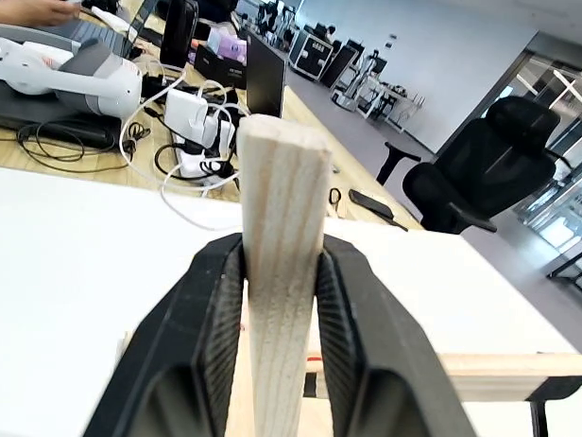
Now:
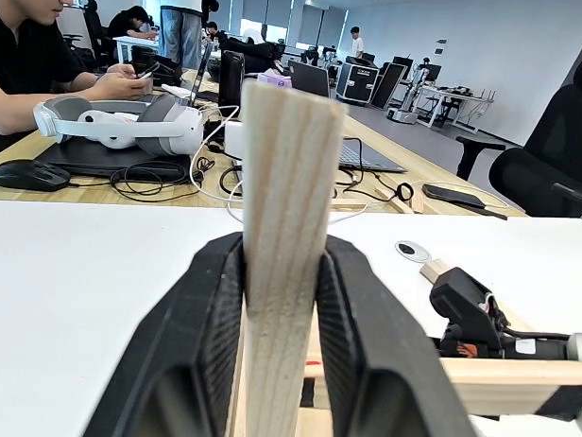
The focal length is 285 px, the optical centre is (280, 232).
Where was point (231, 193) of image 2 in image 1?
[168, 175]
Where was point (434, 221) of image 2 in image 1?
[352, 228]
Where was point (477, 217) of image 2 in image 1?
[386, 226]
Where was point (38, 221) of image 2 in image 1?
out of view
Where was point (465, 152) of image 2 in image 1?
[389, 157]
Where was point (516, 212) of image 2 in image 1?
[415, 225]
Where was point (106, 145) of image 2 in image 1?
[13, 87]
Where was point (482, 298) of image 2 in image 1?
hidden
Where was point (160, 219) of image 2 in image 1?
[79, 198]
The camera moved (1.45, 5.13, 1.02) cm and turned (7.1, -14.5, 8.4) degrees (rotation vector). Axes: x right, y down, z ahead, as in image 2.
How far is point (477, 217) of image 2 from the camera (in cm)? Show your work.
Match in image 1: (386, 226)
Lens distortion: small
Corrected for the turn = (386, 226) rotated by (-7.1, 14.5, -8.4) degrees = (479, 240)
Disparity in y = 240 - 217 = 23 px
Pixels from centre = 240 - 232 = 8 px
Depth = (focal length * move down - pixels from centre * move ahead) / disparity = (285 * 5.13 - 8 * 1.02) / 23 = (1462.05 - 8.16) / 23 = 1453.89 / 23 = 63.2 cm
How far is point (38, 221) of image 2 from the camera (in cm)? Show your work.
Match in image 1: out of view, so can't triangulate
Depth by eye ≈ 33.6 cm
